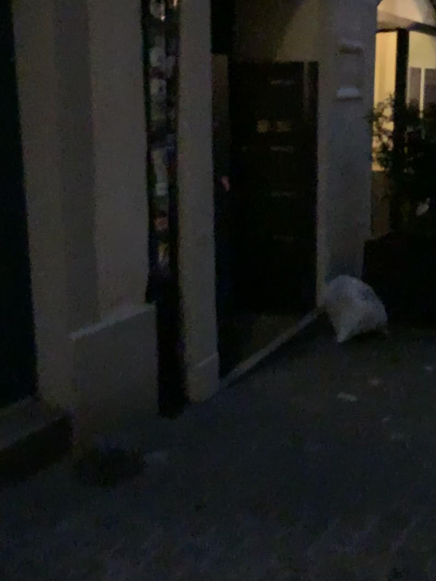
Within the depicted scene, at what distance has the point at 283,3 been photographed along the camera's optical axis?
473 centimetres

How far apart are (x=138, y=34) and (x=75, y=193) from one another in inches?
28.3

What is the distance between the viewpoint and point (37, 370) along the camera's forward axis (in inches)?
116

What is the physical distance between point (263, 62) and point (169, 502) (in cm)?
318

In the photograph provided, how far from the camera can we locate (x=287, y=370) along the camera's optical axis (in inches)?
168

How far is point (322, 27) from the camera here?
4.71 meters

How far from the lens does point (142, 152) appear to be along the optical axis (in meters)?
3.07

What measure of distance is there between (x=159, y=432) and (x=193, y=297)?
66 cm

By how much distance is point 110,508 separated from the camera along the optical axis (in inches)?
102

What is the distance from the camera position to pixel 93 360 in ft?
9.80

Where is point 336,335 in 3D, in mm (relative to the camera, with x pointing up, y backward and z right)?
(-298, -4965, 782)

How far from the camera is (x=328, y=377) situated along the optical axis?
417 centimetres

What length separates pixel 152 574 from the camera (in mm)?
2229

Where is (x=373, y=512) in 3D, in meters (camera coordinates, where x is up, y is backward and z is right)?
(-0.77, -2.65, 0.54)

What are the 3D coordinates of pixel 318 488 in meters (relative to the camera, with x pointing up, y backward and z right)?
(-0.73, -2.81, 0.37)

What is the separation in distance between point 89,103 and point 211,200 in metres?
0.97
